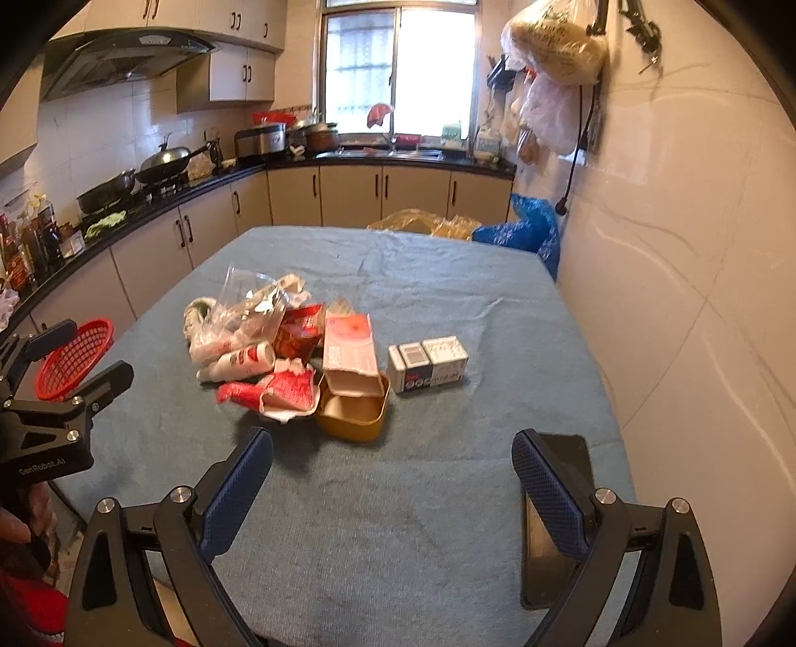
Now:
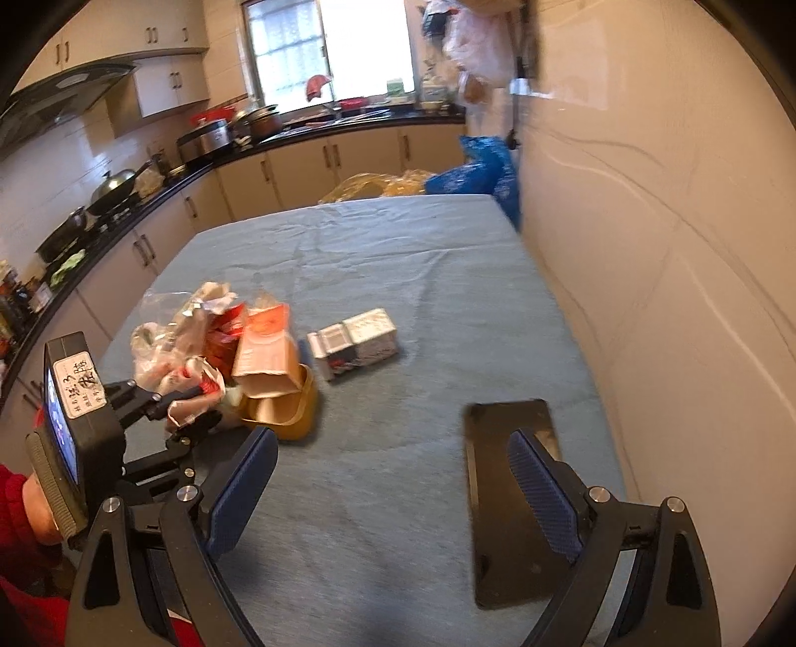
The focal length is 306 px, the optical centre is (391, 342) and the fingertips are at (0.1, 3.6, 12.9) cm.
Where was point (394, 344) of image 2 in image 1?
[461, 371]
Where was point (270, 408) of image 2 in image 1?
[338, 407]
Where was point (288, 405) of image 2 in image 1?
[357, 408]
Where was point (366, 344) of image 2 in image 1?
[441, 365]
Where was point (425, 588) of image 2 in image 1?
[479, 587]
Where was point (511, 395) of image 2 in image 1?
[558, 429]
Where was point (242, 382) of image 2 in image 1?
[327, 377]
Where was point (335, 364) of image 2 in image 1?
[411, 379]
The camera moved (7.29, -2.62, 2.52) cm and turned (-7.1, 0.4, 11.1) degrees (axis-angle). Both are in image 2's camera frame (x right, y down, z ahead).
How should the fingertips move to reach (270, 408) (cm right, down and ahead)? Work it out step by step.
Same point in image 1: (338, 407)
Lens distortion: too large to triangulate
Depth ≈ 25.9 cm
Right of the camera ≈ -11.1 cm
Down from the camera ≈ 6.0 cm
Offset = (right, down, depth) - fingertips = (-11.1, 6.0, 25.9) - (0.1, 3.6, 12.9) = (-11.2, 2.4, 13.0) cm
Would closing now pinch that exact spot? no
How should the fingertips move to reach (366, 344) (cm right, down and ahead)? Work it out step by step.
Same point in image 1: (441, 365)
Lens distortion: small
Without the rotation = (441, 365) rotated by (7.1, -0.4, -11.1) degrees = (439, 317)
Shift in x = 439 - 366 = 73 px
Pixels from centre = 439 - 391 = 48 px
Depth = (focal length · move right - pixels from centre · move ahead) / shift = (306 · 7.29 - 48 · 2.52) / 73 = (2230.74 - 120.96) / 73 = 2109.78 / 73 = 28.9 cm
Right of the camera = (x - centre x) · depth / focal length = (366 - 391) · 28.9 / 306 = -2.4 cm
Down from the camera = (y - centre y) · depth / focal length = (344 - 342) · 28.9 / 306 = 0.2 cm
Offset = (right, down, depth) - fingertips = (-2.4, 0.2, 28.9) - (0.1, 3.6, 12.9) = (-2.5, -3.4, 16.0) cm
Would closing now pinch that exact spot? no
